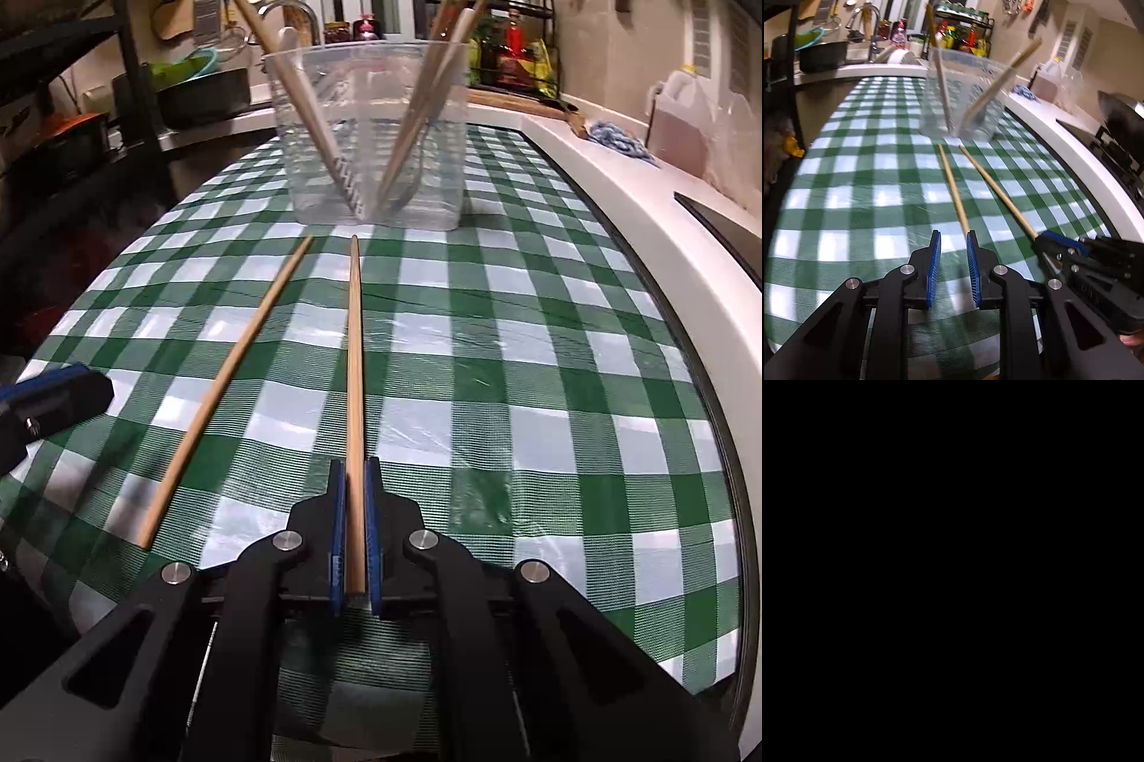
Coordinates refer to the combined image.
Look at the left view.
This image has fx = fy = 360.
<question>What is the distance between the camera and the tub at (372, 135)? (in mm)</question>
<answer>About 223 mm.</answer>
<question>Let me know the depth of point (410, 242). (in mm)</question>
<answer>About 257 mm.</answer>
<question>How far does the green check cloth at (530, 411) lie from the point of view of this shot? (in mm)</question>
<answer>About 158 mm.</answer>
